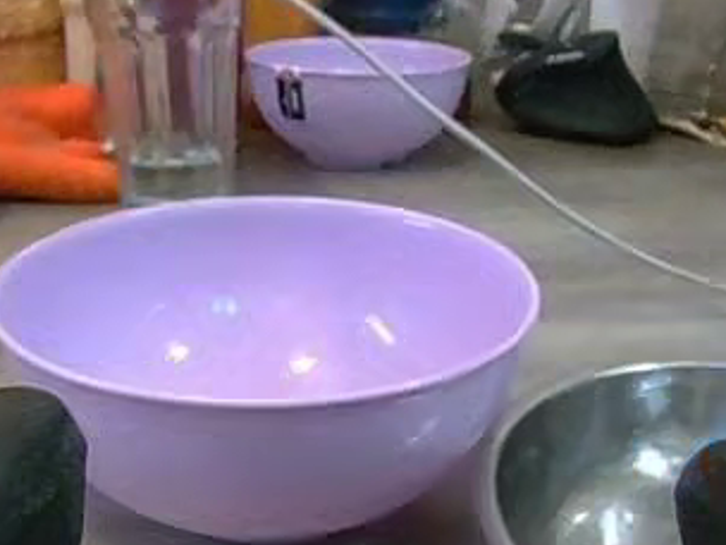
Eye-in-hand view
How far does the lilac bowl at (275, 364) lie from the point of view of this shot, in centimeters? It's about 30.3 centimeters away.
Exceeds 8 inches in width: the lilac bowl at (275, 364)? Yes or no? No
